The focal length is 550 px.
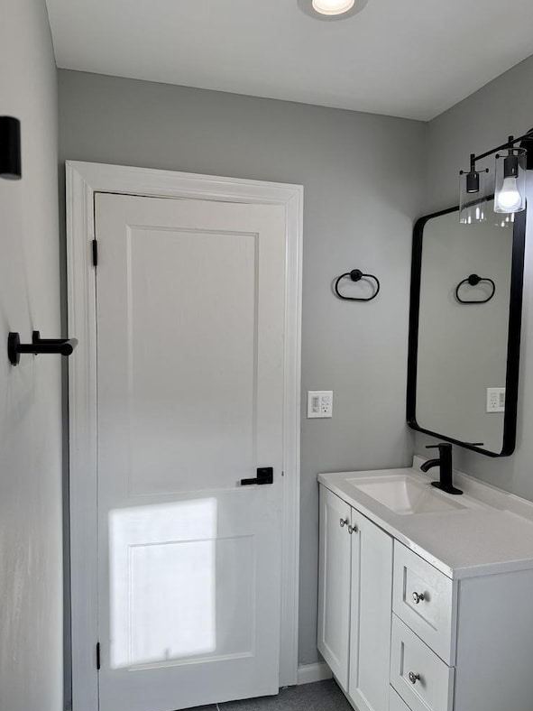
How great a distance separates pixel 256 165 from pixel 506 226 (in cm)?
100

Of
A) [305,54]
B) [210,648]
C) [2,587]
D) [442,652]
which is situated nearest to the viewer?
[2,587]

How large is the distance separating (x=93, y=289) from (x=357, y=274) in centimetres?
109

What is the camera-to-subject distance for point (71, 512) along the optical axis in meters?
2.11

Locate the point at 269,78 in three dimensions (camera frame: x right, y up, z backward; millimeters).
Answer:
(11, 1054, -2108)

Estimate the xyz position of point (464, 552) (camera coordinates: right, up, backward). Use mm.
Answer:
(569, -567, -1582)

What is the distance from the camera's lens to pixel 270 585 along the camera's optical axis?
2337 mm

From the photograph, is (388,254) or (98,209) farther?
(388,254)

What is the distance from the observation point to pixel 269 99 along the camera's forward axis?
7.49 feet

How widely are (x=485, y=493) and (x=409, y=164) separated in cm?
145

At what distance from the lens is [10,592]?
91 centimetres

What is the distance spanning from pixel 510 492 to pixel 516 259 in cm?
83

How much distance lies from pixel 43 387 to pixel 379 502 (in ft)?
4.33

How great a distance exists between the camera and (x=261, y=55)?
1936 mm

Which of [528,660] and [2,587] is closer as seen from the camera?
[2,587]

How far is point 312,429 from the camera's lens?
2.40 metres

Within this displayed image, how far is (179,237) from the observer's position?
2162 mm

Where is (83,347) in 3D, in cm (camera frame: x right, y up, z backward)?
(-69, 3, -208)

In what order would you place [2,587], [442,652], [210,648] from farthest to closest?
[210,648], [442,652], [2,587]

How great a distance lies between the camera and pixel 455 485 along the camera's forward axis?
88.5 inches

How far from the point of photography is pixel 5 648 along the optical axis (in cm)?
88

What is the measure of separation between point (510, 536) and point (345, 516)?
0.64 m
